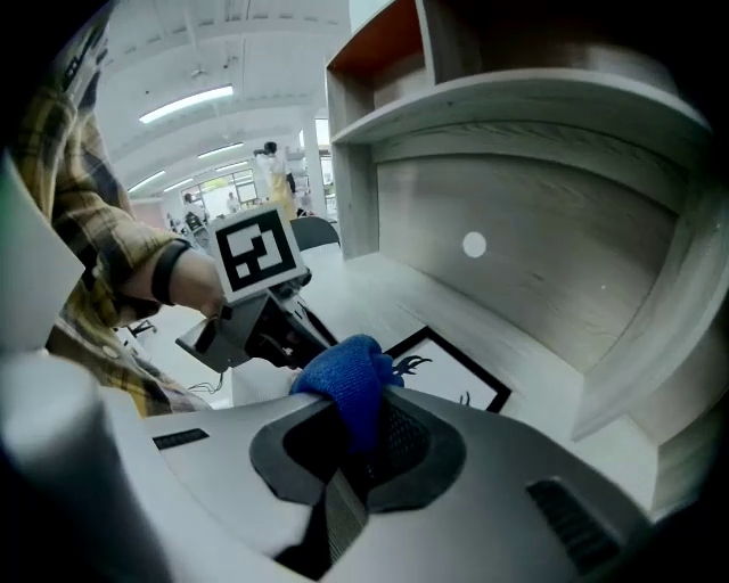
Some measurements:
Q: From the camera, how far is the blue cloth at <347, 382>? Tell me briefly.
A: About 76 millimeters.
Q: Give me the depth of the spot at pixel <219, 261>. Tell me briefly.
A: Its depth is about 101 millimeters.
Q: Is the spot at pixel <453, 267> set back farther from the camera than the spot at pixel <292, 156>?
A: nope
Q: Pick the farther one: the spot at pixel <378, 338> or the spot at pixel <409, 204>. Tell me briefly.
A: The spot at pixel <409, 204>, I'd say.
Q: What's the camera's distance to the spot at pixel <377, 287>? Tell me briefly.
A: I'd say 391 millimeters.
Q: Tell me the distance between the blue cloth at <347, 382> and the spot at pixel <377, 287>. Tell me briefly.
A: approx 322 millimeters
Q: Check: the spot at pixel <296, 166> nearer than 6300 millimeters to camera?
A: yep
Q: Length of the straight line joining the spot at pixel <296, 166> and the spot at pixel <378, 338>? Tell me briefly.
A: ~4424 millimeters
